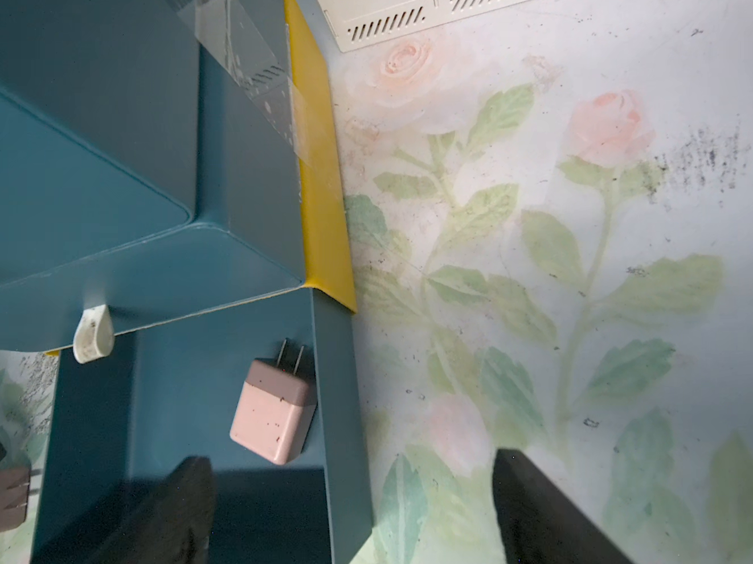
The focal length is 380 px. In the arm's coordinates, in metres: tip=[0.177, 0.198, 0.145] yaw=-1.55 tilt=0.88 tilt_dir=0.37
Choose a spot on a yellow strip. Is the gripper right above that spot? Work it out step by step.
Yellow strip: pixel (323, 192)
Spot straight below the gripper: (435, 428)
Offset right in the image: about -0.048 m
Offset up in the image: about 0.123 m
Image right, in the arm's axes = (cos(yaw), sin(yaw)) = (cos(-1.55), sin(-1.55)) = (0.021, -1.000)
Image up, in the arm's axes = (-sin(yaw), cos(yaw)) = (1.000, 0.021)
Move = offset right * image right + offset up * image up = -0.048 * (0.021, -1.000) + 0.123 * (1.000, 0.021) = (0.122, 0.051) m
New position = tip + move = (0.177, 0.198) + (0.122, 0.051) = (0.299, 0.249) m
Length of the move = sqrt(0.122^2 + 0.051^2) = 0.132 m
Lined up (within 0.02 m)? 0.132 >= 0.02, so no
